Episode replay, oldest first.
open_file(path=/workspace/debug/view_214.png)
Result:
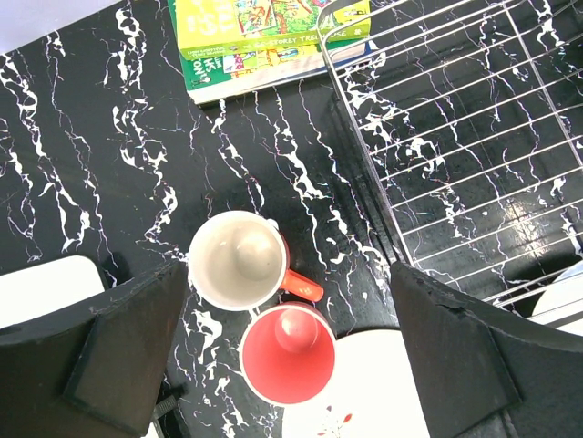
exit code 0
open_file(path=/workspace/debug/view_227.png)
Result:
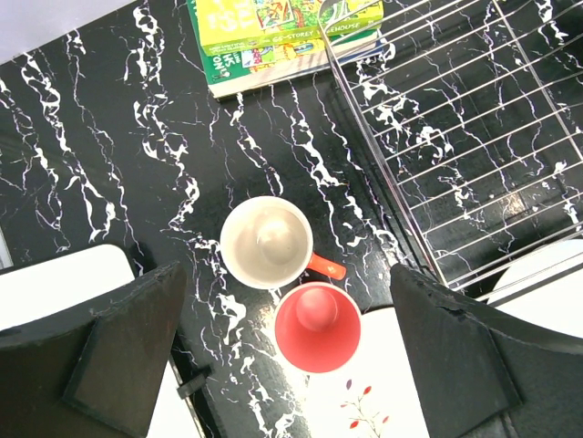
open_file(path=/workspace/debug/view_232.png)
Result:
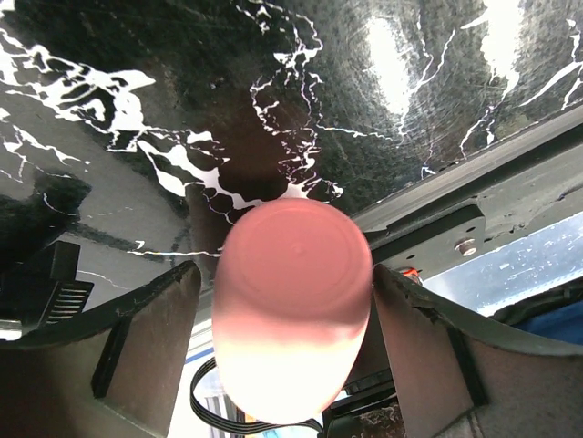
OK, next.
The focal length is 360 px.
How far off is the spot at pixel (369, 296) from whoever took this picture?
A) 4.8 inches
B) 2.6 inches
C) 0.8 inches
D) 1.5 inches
A
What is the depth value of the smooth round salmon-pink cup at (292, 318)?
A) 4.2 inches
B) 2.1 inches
A
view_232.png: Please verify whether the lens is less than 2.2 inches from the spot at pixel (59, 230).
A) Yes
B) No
B
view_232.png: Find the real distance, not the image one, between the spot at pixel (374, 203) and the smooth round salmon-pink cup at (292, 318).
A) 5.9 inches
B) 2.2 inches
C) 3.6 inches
C
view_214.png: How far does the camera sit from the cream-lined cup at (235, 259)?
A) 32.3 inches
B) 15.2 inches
B
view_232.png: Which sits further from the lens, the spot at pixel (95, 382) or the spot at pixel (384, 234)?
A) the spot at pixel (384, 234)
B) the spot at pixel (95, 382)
A
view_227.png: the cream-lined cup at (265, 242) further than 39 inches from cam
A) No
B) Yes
A
